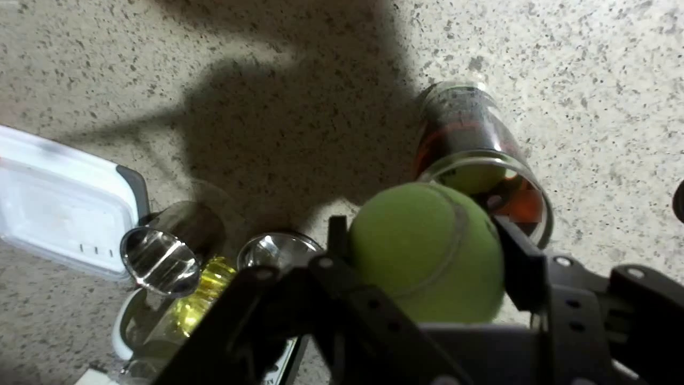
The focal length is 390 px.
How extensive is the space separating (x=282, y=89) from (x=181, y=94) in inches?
4.87

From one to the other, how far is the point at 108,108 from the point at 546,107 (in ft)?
1.63

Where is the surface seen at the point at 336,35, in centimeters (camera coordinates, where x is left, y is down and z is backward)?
(0.8, -15.6, -38.6)

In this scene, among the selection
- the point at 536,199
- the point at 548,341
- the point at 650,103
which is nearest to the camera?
the point at 548,341

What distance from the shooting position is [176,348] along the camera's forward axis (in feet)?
1.42

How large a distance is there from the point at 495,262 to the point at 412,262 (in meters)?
0.03

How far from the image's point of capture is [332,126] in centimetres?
43.1

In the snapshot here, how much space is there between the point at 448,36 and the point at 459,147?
191 millimetres

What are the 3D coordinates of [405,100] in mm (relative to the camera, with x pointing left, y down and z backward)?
(-62, -95, -402)

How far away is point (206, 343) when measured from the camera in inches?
3.47

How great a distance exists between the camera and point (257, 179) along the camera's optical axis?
48.3 cm

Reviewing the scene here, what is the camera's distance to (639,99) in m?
0.36

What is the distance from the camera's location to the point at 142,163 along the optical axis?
20.02 inches

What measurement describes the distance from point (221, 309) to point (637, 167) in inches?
16.96

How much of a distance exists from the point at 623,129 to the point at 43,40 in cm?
63.0

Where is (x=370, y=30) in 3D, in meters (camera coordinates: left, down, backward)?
(-0.024, -0.157, -0.378)

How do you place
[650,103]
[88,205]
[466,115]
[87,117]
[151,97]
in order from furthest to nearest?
[88,205] → [87,117] → [151,97] → [650,103] → [466,115]

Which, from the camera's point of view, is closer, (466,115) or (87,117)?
(466,115)

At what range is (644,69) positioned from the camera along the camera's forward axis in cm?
34.6

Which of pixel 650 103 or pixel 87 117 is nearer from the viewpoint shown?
pixel 650 103

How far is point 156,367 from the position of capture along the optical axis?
414 millimetres

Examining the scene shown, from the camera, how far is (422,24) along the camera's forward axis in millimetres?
366
